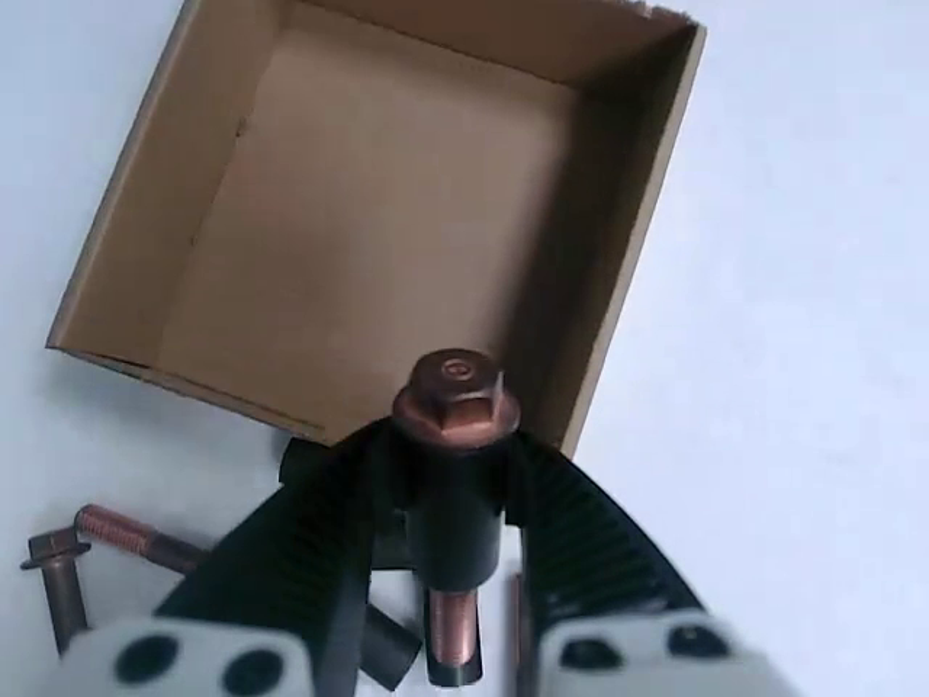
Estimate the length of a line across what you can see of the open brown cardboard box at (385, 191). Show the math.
Physical size ~ 15.1 cm
Endpoints: (138, 111), (632, 271)
Size in the image = sqrt((632 - 138)**2 + (271 - 111)**2) = 519 px
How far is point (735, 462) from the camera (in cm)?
22.8
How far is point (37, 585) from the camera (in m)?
0.224
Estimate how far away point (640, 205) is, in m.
0.185
